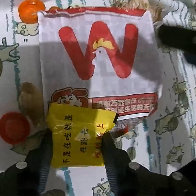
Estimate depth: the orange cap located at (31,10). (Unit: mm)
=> 134 millimeters
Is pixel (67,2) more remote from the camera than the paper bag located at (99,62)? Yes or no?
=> yes
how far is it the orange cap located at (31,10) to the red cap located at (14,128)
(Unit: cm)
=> 12.6 centimeters
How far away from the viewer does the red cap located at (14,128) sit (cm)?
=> 11.9 centimeters
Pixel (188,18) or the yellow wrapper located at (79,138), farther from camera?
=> pixel (188,18)
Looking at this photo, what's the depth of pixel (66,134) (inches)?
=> 4.7 inches
